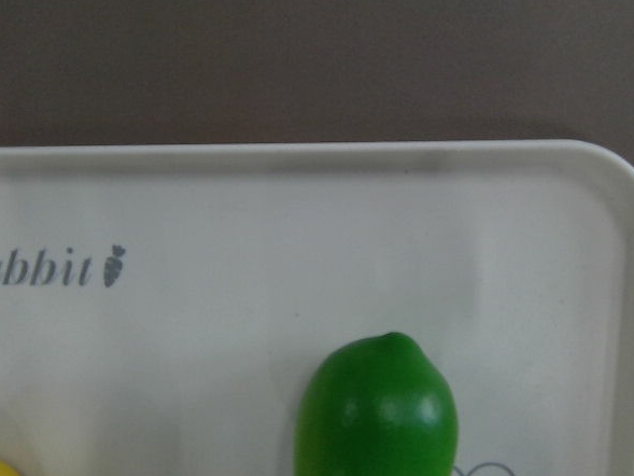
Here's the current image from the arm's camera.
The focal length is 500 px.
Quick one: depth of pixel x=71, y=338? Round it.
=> About 20 cm
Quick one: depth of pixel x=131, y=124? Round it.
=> About 19 cm
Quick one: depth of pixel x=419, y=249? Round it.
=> About 18 cm
